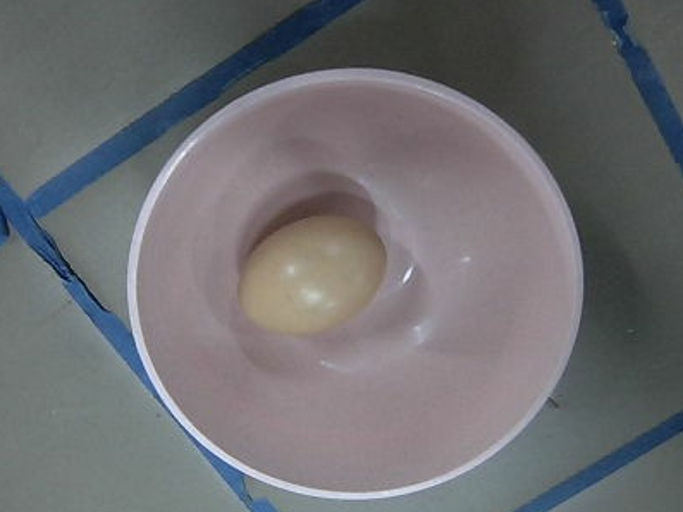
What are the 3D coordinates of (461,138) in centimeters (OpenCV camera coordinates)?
(4.2, -4.1, 27.6)

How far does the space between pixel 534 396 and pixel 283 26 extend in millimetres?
165

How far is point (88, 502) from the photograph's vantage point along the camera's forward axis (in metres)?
0.357

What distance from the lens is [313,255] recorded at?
0.291 meters

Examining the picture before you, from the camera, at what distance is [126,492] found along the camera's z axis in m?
0.356

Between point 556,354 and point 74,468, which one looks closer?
point 556,354

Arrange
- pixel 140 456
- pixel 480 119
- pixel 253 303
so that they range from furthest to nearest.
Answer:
pixel 140 456
pixel 253 303
pixel 480 119

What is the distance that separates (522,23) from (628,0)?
0.042 meters

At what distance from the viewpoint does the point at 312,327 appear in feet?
0.981

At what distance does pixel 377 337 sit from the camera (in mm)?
332

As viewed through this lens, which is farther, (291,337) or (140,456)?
(140,456)

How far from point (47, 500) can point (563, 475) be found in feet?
0.762

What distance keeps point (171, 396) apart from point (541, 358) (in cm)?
13.0

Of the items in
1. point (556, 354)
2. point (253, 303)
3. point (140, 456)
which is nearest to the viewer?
point (556, 354)

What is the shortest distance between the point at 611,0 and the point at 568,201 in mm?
80

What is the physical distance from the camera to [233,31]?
0.302 metres

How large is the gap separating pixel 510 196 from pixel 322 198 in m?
0.074

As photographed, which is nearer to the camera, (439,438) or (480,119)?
(480,119)

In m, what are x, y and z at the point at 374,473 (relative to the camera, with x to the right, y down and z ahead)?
(0.012, 0.080, 0.290)

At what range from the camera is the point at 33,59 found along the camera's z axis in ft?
0.993

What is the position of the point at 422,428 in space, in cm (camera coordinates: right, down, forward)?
(3.1, 6.6, 30.3)

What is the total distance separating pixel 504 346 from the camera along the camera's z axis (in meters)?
0.299

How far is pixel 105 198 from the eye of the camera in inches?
12.55
